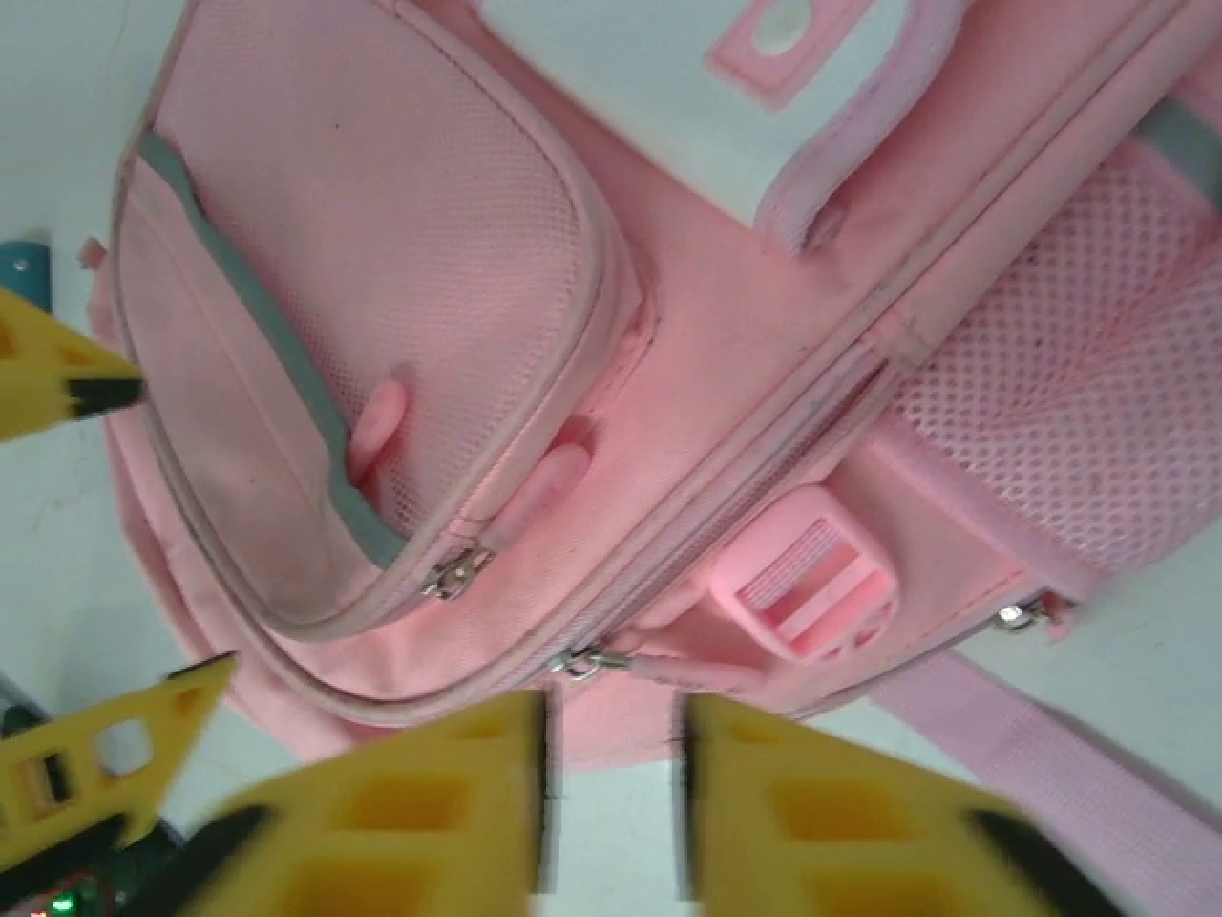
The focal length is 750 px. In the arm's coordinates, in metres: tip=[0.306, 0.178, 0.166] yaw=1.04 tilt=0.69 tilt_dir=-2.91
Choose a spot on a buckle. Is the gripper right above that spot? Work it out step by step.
Buckle: pixel (804, 583)
Where the gripper would land: (801, 617)
Error right in the picture ≈ 0.000 m
Error up in the picture ≈ 0.007 m
Picture right, in the arm's axes = (cos(yaw), sin(yaw)) = (cos(1.04), sin(1.04)) = (0.506, 0.862)
Picture up, in the arm's axes = (-sin(yaw), cos(yaw)) = (-0.862, 0.506)
Move = error right × picture right + error up × picture up = 0.000 × (0.506, 0.862) + 0.007 × (-0.862, 0.506) = (-0.006, 0.004) m
Target = tip + move = (0.306, 0.178) + (-0.006, 0.004) = (0.300, 0.182) m
Length of the move = √((-0.006)² + 0.004²) = 0.007 m
Lined up (within 0.02 m)? 0.007 < 0.02, so yes
